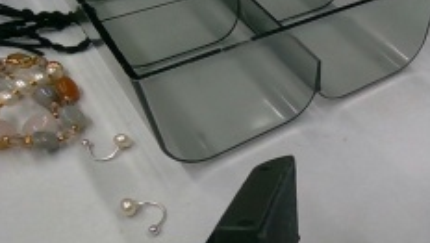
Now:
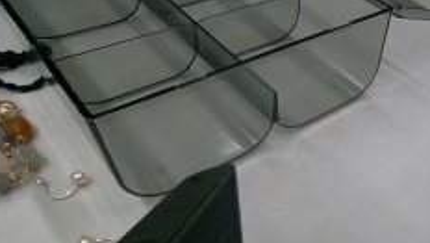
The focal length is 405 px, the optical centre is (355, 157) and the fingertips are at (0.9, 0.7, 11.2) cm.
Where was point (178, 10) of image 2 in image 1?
out of view
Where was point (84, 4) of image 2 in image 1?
out of view
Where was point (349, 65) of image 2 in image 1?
[394, 36]
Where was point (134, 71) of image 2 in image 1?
[176, 34]
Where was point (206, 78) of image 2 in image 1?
[248, 44]
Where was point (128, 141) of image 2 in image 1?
[170, 105]
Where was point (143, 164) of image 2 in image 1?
[184, 129]
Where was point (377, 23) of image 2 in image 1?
out of view
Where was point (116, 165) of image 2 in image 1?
[159, 129]
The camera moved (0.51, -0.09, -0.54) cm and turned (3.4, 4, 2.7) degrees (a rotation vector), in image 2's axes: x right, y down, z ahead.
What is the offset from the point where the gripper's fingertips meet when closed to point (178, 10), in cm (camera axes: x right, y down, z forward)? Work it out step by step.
In image 1: out of view, so can't triangulate
Depth by eye ≈ 18.4 cm
Right of the camera = (x - centre x) × depth / focal length = (178 - 355) × 18.4 / 405 = -8.0 cm
Down from the camera = (y - centre y) × depth / focal length = (10 - 157) × 18.4 / 405 = -6.7 cm
Offset = (right, down, depth) - fingertips = (-8.0, -6.7, 18.4) - (0.9, 0.7, 11.2) = (-8.9, -7.4, 7.2) cm
Would closing now pinch that exact spot? no
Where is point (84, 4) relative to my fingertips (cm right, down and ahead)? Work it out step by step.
In image 1: out of view, so can't triangulate
Depth by eye ≈ 19.6 cm
Right of the camera ≈ -13.3 cm
Down from the camera ≈ -7.5 cm
Offset = (right, down, depth) - fingertips = (-13.3, -7.5, 19.6) - (0.9, 0.7, 11.2) = (-14.2, -8.2, 8.4) cm
Would closing now pinch that exact spot? no
